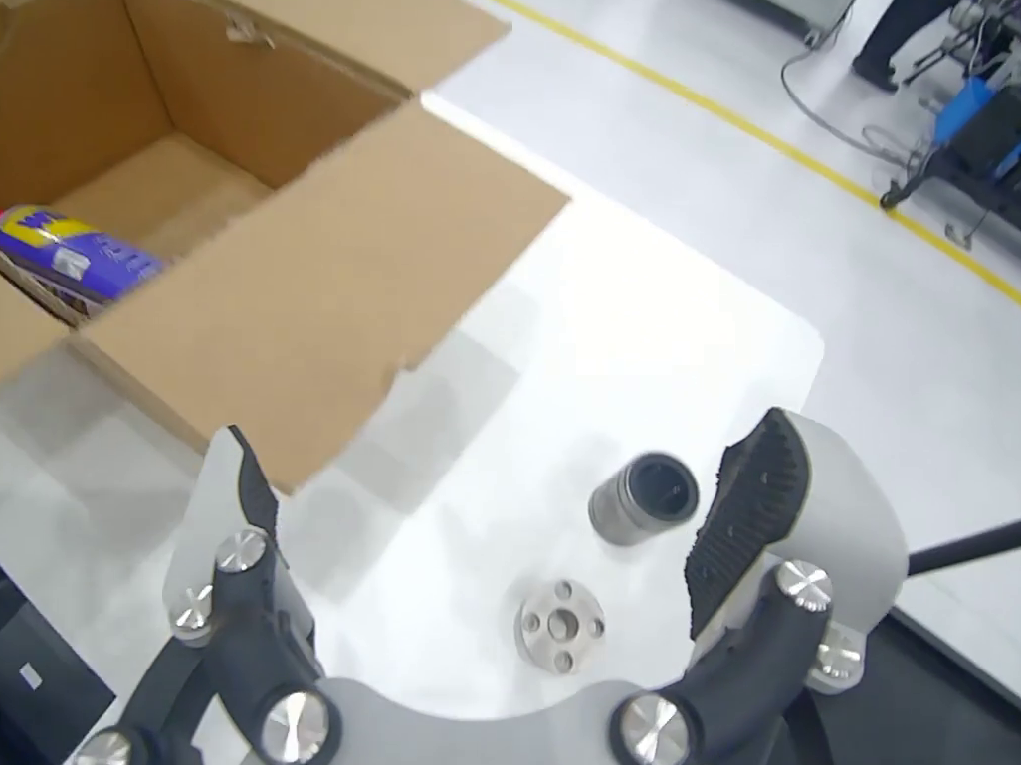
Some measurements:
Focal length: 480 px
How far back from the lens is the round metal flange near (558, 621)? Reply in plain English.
Seen from the camera, the round metal flange near (558, 621) lies at a depth of 315 millimeters.
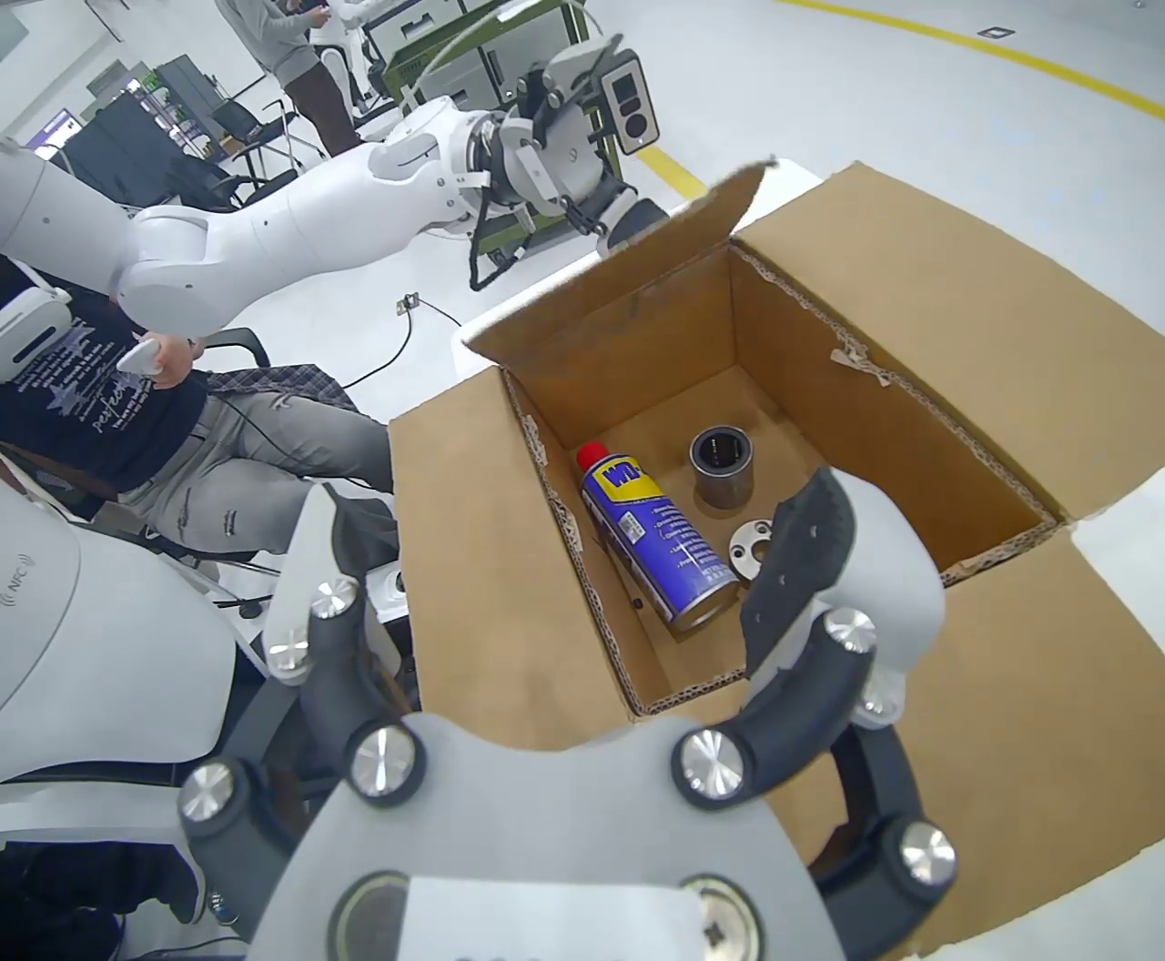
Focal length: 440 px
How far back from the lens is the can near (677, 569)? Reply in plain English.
Seen from the camera, the can near (677, 569) lies at a depth of 336 millimeters.
